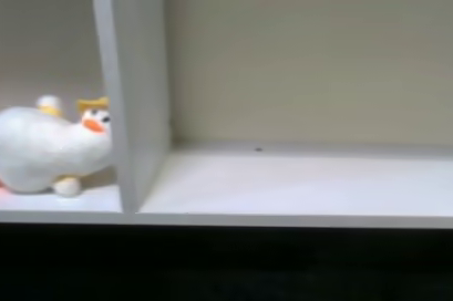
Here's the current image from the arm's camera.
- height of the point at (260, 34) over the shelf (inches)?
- 5.2 inches.
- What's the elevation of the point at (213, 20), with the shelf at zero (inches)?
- 5.7 inches.
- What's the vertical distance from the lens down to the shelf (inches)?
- 6.3 inches.
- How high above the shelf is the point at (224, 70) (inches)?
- 3.5 inches.
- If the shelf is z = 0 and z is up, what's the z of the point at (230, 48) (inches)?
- 4.5 inches.
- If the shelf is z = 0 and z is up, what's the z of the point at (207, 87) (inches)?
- 2.7 inches.
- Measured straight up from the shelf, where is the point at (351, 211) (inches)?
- 0.0 inches.
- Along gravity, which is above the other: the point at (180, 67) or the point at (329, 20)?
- The point at (329, 20).
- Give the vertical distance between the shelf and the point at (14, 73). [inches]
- 3.3 inches.
